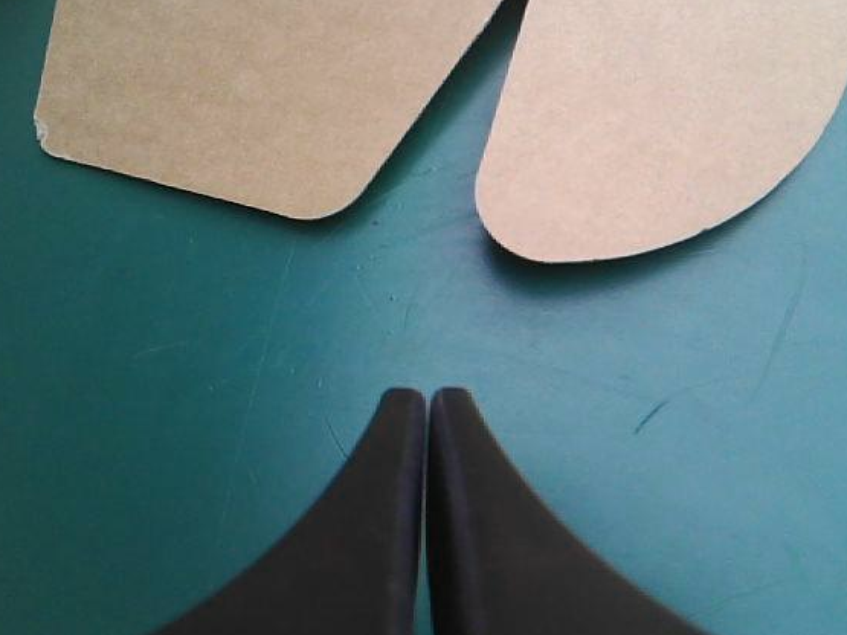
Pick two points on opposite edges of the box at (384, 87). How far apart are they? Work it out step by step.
Physical size ≈ 24.9 cm
Edge pixels: (41, 87), (843, 87)
Size in the image = 843 − 41 = 802 px
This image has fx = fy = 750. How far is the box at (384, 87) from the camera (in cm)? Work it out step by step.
Distance from the camera = focal length × physical size / size in the image = 750 × 24.9 / 802 = 23.3 cm
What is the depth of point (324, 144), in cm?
23.6
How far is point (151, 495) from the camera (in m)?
0.209
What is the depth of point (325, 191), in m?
0.231
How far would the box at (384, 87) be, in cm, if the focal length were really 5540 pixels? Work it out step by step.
Distance from the camera = focal length × physical size / size in the image = 5540 × 24.9 / 802 = 172.0 cm
